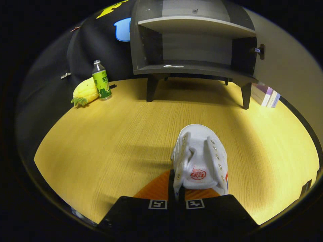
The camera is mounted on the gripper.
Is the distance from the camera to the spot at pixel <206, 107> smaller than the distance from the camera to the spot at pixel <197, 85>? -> Yes.
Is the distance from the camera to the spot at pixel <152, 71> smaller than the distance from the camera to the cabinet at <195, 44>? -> Yes.
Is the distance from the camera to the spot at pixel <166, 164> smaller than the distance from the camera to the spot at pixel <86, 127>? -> Yes.
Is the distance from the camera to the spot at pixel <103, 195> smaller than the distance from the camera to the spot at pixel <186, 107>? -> Yes.
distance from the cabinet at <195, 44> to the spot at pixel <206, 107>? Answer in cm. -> 37.8 cm.
